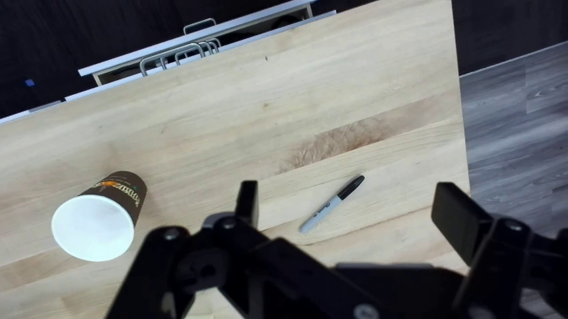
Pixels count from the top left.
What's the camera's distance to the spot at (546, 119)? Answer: 153.6 cm
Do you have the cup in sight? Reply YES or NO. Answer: YES
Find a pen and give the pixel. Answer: (331, 205)
